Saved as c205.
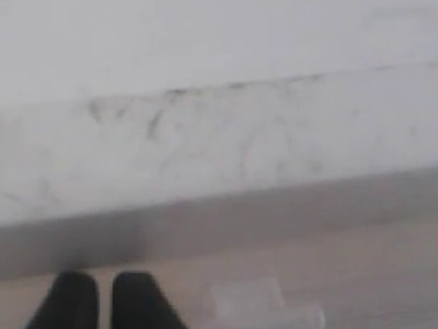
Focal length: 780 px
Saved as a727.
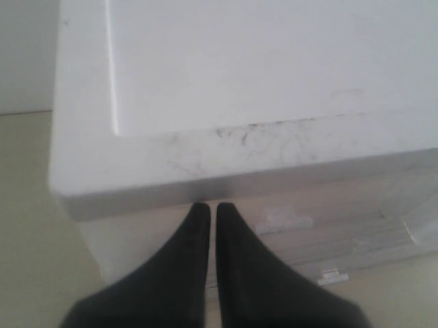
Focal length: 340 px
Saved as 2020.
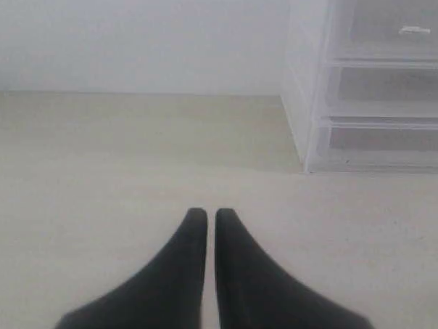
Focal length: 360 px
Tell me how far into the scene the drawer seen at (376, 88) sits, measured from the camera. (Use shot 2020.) I'd say 40.7 cm.
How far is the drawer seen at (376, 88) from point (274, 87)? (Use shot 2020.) Around 26.8 cm, point to point.
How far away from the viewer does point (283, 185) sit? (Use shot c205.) About 12.2 cm.
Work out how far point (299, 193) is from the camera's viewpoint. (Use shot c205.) Estimated at 12.3 cm.
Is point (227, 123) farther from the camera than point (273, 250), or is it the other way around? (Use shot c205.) I think point (273, 250).
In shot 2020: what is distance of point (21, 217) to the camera 39.4 cm from the camera.
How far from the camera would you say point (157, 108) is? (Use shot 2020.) Looks like 62.6 cm.
